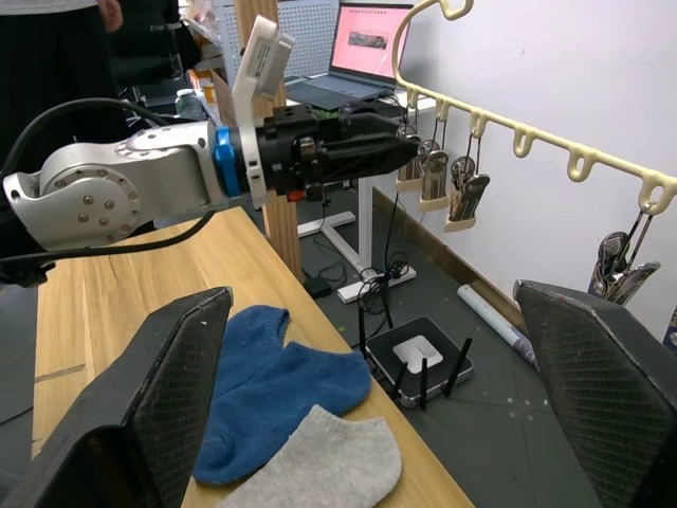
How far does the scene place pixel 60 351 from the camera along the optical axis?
440mm

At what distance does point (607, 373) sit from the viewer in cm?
7.0

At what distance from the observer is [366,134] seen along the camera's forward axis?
0.274m

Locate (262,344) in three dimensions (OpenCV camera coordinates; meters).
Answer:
(-0.080, 0.095, 0.428)

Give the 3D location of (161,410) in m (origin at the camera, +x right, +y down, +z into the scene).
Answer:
(-0.029, 0.025, 0.065)

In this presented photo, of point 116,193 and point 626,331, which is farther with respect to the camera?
point 116,193

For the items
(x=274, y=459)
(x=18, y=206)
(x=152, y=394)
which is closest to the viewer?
(x=152, y=394)

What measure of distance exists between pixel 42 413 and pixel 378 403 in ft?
1.022

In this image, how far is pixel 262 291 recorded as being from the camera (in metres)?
0.510

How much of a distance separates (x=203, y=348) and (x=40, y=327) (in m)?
0.508

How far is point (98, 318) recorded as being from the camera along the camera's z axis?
1.585ft

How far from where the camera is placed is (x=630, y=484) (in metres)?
0.066

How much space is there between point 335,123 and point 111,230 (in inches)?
6.11

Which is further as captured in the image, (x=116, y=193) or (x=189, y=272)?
(x=189, y=272)

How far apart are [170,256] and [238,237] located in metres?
0.098

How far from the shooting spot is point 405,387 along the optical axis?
1.088m

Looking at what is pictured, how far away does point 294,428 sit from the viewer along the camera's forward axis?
1.162 feet

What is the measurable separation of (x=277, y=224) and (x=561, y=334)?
53.4 cm

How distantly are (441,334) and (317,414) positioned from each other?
3.103 feet

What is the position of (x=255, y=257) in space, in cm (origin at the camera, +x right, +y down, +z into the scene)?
(-11.5, 0.6, 56.3)

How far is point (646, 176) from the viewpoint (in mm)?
193

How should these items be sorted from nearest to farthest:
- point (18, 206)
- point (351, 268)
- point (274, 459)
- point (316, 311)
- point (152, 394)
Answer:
point (152, 394) → point (18, 206) → point (274, 459) → point (316, 311) → point (351, 268)

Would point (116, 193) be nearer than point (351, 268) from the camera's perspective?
Yes
